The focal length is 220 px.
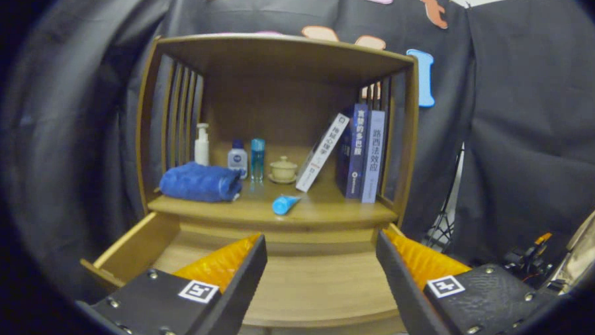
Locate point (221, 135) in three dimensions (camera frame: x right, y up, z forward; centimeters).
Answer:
(-25.7, 11.9, 68.9)

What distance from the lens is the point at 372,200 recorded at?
50.7 cm

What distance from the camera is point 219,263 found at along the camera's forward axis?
104mm

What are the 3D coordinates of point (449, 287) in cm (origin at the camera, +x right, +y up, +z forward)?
(5.9, -5.9, 5.9)

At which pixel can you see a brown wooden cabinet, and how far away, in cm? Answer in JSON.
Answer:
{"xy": [277, 124], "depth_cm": 70.1}

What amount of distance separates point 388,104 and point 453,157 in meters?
0.718

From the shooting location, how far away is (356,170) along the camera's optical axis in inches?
20.63

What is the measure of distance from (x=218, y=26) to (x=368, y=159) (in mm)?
823

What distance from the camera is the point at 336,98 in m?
0.702

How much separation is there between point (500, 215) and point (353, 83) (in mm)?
1009

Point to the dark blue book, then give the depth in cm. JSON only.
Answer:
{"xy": [358, 147], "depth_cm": 51.2}

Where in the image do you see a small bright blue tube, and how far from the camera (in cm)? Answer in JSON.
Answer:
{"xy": [284, 204], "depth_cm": 42.1}

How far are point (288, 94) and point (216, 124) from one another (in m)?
0.269

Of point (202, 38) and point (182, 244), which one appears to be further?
point (182, 244)

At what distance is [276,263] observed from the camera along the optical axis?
1.395ft

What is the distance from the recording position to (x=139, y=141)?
338 mm

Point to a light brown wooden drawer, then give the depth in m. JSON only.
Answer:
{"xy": [318, 290], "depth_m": 0.343}

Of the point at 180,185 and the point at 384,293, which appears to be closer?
the point at 384,293

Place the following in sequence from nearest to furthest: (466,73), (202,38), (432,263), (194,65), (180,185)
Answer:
(432,263), (202,38), (180,185), (194,65), (466,73)

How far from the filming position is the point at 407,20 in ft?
2.337

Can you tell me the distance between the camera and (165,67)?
638 millimetres

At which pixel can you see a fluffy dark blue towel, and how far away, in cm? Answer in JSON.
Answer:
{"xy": [200, 183], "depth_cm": 43.0}
